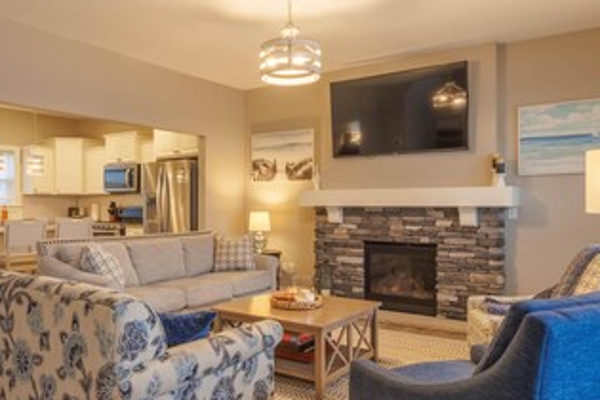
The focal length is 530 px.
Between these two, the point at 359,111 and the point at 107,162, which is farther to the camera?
the point at 107,162

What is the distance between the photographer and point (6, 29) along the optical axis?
427 cm

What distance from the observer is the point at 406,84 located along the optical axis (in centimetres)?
566

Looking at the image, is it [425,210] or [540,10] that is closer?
[540,10]

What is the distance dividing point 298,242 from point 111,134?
3.55 meters

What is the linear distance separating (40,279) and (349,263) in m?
4.35

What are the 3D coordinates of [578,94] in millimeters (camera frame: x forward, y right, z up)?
(5027, 2462, 947)

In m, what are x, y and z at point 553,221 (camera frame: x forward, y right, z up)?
(5.15, 2.31, -0.20)

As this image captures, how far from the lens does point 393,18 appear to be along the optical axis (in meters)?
4.48

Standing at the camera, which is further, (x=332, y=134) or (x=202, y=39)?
(x=332, y=134)

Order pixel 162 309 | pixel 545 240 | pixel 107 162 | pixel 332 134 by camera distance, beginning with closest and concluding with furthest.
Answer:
pixel 162 309 → pixel 545 240 → pixel 332 134 → pixel 107 162

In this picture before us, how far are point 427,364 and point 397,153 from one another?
3.53 m

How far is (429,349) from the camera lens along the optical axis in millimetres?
4551

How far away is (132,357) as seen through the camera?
1691mm

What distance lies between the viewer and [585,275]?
3.28 metres

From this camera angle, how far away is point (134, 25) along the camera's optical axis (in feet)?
14.7

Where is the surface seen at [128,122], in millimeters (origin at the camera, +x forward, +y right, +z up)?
(5429, -1799, 804)

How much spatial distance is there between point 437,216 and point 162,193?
11.5 feet

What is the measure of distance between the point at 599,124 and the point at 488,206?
3.75 feet

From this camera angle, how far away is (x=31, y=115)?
26.4 ft

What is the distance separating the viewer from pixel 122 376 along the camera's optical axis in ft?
5.48

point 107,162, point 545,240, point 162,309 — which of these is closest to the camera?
point 162,309

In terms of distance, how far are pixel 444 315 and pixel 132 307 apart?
14.3 ft
